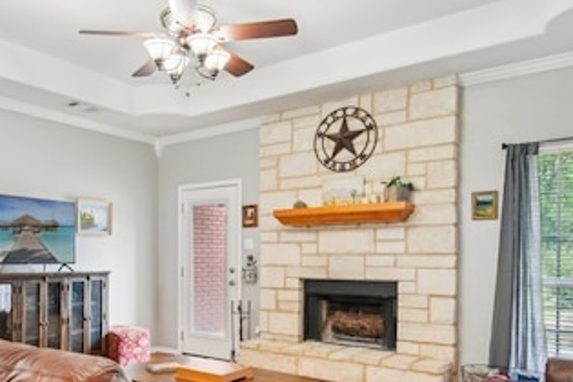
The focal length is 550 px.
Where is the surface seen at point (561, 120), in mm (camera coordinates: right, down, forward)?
(2046, -498, 4871)

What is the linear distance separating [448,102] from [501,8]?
2.84 ft

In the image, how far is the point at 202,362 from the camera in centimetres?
362

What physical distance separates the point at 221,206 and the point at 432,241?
96.9 inches

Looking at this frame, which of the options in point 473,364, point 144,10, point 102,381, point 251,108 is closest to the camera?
point 102,381

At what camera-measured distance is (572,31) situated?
4403 mm

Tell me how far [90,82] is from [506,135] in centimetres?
375

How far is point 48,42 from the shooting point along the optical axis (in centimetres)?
453

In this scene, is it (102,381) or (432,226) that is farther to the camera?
(432,226)

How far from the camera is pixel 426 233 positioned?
5166 mm

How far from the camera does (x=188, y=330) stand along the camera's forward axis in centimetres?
649

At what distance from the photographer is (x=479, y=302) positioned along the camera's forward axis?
4981 millimetres

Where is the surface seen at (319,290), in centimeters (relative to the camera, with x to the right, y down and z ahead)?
(30, 102, 564)

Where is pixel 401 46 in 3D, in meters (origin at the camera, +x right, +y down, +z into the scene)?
(0.86, -1.13, 4.88)

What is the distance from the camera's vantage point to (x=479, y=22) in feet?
15.1

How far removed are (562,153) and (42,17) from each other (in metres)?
4.16

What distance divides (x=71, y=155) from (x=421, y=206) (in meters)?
3.58

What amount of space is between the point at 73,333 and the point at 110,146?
2.33 meters

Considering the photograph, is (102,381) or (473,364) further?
(473,364)

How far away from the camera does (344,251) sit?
553 cm

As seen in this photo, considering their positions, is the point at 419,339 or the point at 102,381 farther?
the point at 419,339

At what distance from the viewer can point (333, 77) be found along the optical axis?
16.9 ft

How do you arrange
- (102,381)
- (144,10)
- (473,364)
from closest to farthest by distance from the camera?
(102,381), (144,10), (473,364)
